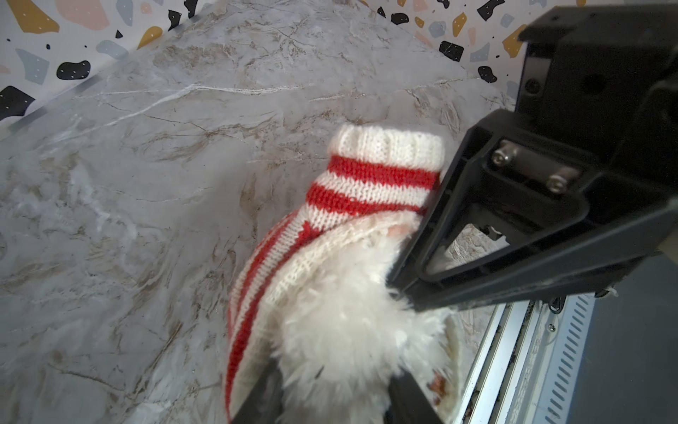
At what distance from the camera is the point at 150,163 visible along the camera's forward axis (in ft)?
1.170

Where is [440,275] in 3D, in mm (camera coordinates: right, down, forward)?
(39, 18, 87)

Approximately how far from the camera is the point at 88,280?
29.7cm

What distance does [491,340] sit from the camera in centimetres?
33.3

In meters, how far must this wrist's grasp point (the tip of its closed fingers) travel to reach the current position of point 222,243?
0.284

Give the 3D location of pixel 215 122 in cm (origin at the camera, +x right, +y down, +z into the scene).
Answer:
(-19.7, -15.6, 39.3)

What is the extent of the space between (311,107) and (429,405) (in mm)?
440

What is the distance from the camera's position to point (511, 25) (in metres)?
0.489

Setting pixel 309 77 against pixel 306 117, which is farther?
pixel 309 77

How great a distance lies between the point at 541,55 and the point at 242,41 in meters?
0.527

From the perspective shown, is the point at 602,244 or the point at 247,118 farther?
the point at 247,118

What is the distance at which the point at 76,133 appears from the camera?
35.9 centimetres

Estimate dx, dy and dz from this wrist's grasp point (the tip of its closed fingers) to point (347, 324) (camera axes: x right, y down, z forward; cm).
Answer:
(0.5, -2.1, -1.9)

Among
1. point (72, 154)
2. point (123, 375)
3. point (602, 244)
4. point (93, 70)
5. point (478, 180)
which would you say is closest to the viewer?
point (602, 244)

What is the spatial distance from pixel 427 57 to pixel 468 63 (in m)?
0.141

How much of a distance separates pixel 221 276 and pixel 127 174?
0.668 feet

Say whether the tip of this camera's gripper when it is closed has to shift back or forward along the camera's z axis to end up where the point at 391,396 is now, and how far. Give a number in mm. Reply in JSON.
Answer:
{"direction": "back", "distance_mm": 22}

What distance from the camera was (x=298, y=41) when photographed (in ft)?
1.567

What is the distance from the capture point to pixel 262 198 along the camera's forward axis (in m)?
0.359

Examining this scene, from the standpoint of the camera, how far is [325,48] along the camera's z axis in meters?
0.481

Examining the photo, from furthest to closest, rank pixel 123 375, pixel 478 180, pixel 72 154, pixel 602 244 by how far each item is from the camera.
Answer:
pixel 72 154
pixel 123 375
pixel 478 180
pixel 602 244

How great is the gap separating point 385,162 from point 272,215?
284mm

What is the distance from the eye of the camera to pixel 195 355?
28.5 cm

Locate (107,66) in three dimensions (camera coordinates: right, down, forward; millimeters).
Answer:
(-392, -254, 413)

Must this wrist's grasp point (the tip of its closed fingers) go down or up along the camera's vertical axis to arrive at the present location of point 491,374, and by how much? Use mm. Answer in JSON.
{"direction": "down", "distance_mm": 139}

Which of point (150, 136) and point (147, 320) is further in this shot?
point (150, 136)

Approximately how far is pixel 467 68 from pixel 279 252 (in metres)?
0.697
